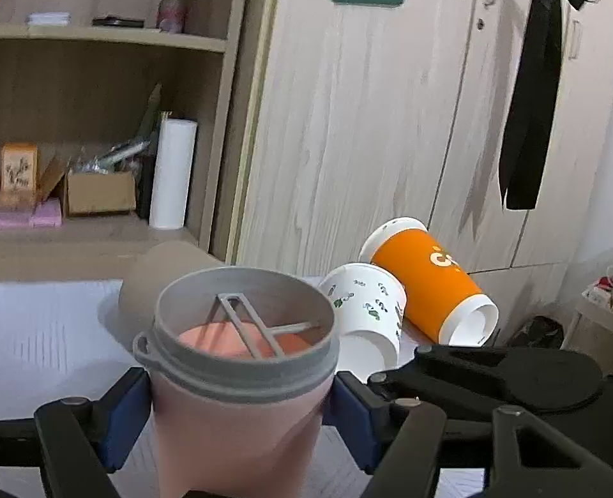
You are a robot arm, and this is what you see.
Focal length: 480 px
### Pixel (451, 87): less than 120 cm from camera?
Yes.

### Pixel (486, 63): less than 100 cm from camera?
Yes.

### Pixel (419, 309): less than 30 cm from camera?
No.

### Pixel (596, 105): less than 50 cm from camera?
No.

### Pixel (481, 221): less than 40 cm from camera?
No.

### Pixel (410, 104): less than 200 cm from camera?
Yes.

